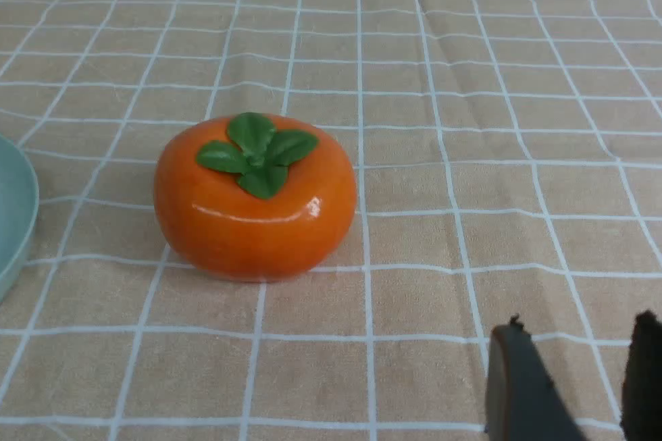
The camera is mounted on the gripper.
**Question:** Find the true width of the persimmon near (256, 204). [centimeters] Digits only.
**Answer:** 9

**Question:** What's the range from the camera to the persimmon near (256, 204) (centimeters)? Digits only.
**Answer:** 25

